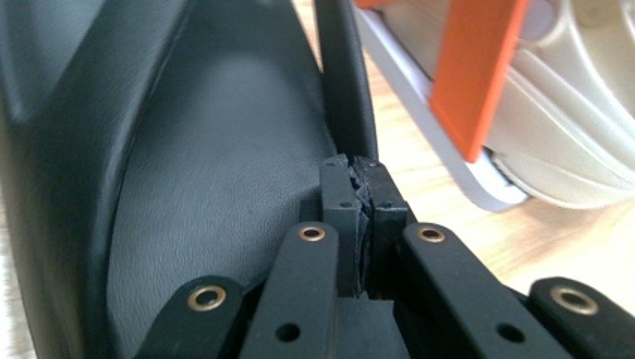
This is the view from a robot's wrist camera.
Input: Which is nearer to the camera, would you say: the spot at pixel 541,15 or the spot at pixel 490,190?
Output: the spot at pixel 541,15
Input: Tell me how far into the scene the spot at pixel 509,195 sits, measured from the camera. Answer in cm.
Output: 16.9 cm
Input: From the camera's point of view, is the spot at pixel 2,255 or the spot at pixel 545,27 farther away?
Output: the spot at pixel 545,27
Input: How far off is the spot at pixel 433,180 from whoever took this picture? Answer in cm.
Output: 16.8 cm
Input: Tell me the distance from the viewpoint to the spot at pixel 590,123. Answer in cm.
Output: 14.0 cm
Input: The spot at pixel 2,255 to the spot at pixel 545,27, how far? Answer in cm.
Output: 20.5 cm
